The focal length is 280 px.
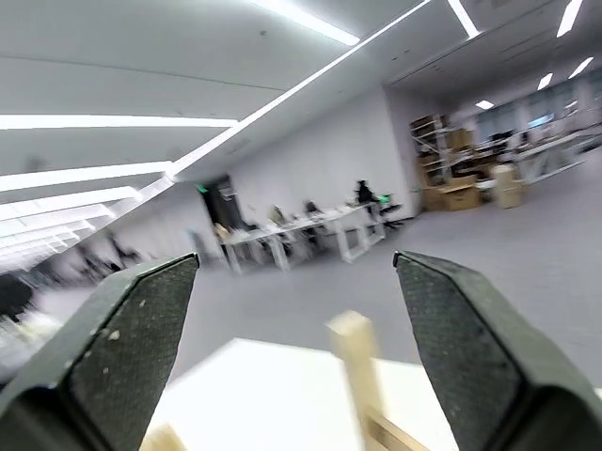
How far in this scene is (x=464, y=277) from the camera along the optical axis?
69 mm

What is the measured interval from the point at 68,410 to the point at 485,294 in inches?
3.36

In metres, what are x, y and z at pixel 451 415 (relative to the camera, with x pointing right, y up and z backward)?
(0.037, -0.041, -0.069)

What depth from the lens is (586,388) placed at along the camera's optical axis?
1.74 inches

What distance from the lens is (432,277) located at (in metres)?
0.077

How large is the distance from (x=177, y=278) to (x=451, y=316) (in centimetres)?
7.5

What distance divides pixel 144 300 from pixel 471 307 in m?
0.074

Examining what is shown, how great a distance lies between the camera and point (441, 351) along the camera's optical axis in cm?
7.3

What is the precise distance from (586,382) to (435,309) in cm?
3.3

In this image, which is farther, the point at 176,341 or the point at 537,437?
the point at 176,341

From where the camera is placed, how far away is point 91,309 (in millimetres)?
61

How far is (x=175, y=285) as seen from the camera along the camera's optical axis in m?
0.084

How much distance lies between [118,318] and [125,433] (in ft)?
0.083

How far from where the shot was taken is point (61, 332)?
0.187 ft

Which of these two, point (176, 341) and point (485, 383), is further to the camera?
point (176, 341)

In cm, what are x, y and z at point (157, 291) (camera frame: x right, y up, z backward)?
(-3.6, -1.3, -7.4)

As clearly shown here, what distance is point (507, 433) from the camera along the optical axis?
0.052m

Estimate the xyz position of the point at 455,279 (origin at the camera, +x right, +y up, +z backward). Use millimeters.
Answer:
(37, -9, -68)

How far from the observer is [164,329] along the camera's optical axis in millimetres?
77
